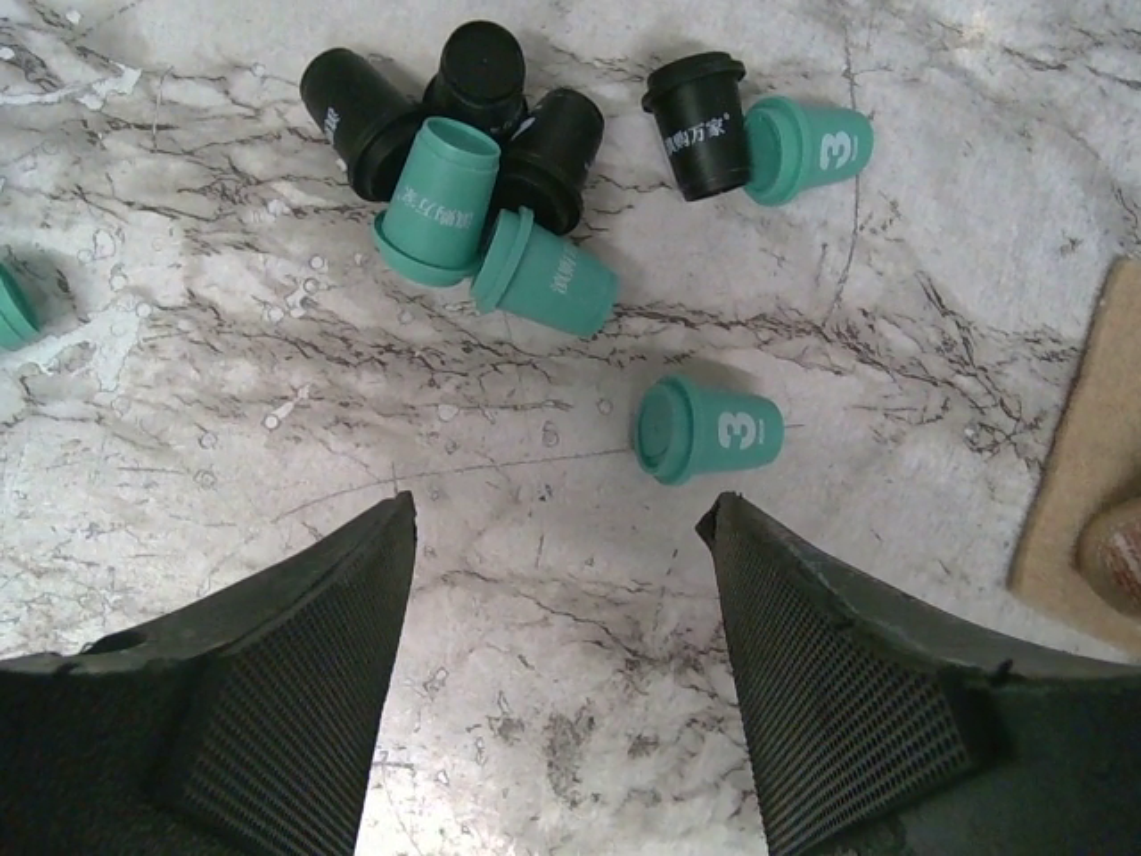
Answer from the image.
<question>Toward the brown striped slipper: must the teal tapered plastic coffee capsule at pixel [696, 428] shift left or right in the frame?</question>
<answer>right</answer>
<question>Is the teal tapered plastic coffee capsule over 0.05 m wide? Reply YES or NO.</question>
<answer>NO</answer>
